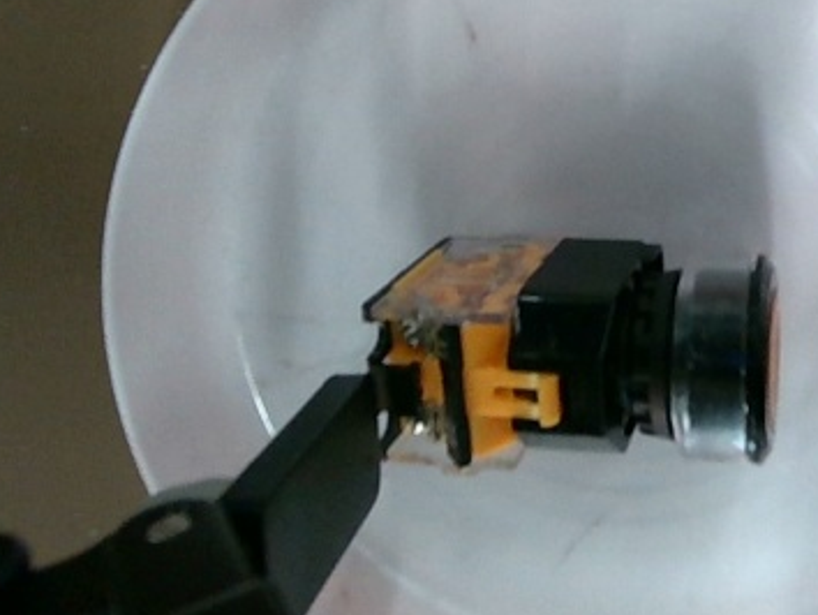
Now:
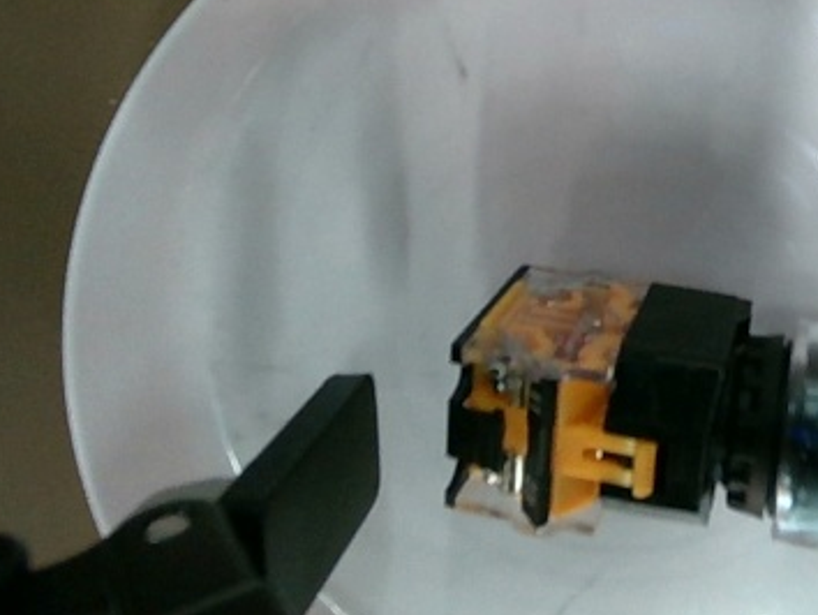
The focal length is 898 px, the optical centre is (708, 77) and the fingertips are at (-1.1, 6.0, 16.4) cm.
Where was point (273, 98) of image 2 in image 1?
[296, 61]
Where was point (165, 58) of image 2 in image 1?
[193, 23]
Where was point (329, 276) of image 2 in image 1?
[349, 230]
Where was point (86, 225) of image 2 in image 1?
[121, 185]
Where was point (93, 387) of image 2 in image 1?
[131, 336]
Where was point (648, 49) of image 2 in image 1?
[646, 13]
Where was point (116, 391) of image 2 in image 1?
[152, 340]
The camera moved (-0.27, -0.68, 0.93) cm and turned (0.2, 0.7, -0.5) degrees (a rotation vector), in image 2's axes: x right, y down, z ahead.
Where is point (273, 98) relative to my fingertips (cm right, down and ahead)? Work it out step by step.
Same point in image 1: (296, 61)
Lens distortion: small
With the camera's turn undone = (296, 61) rotated by (-0.2, -0.7, 0.5) degrees = (283, 60)
Parallax in y = 60 - 98 = -38 px
Pixels from centre = 60 - 77 = -17 px
Depth = (focal length × move down - pixels from centre × move ahead) / parallax = (898 × (-0.68) - (-17) × 0.93) / (-38) = (-610.64 - (-15.81)) / (-38) = -594.83 / (-38) = 15.7 cm
Right of the camera = (x - centre x) × depth / focal length = (273 - 708) × 15.7 / 898 = -7.6 cm
Down from the camera = (y - centre y) × depth / focal length = (98 - 77) × 15.7 / 898 = 0.4 cm
From the fingertips = (right, down, depth) - fingertips = (-7.6, 0.4, 15.7) - (-1.1, 6.0, 16.4) = (-6.5, -5.6, -0.7) cm
Is that point where the fingertips would close? no
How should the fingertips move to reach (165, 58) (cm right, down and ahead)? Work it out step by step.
Same point in image 1: (193, 23)
Lens distortion: small
With the camera's turn undone = (193, 23) rotated by (-0.2, -0.7, 0.5) degrees = (179, 21)
Parallax in y = 21 - 58 = -37 px
Pixels from centre = 21 - 77 = -56 px
Depth = (focal length × move down - pixels from centre × move ahead) / parallax = (898 × (-0.68) - (-56) × 0.93) / (-37) = (-610.64 - (-52.08)) / (-37) = -558.56 / (-37) = 15.1 cm
Right of the camera = (x - centre x) × depth / focal length = (165 - 708) × 15.1 / 898 = -9.1 cm
Down from the camera = (y - centre y) × depth / focal length = (58 - 77) × 15.1 / 898 = -0.3 cm
From the fingertips = (right, down, depth) - fingertips = (-9.1, -0.3, 15.1) - (-1.1, 6.0, 16.4) = (-8.0, -6.3, -1.3) cm
Is that point where the fingertips would close? no
